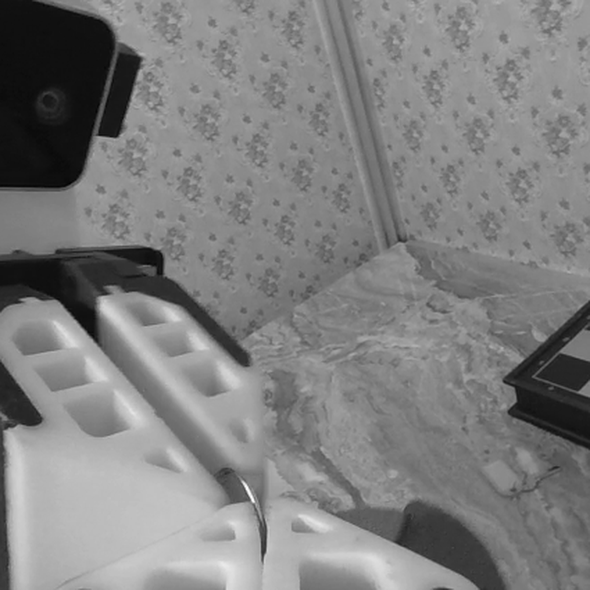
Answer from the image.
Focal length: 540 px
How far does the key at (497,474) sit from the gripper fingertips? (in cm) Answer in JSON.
{"answer_cm": 42.4}
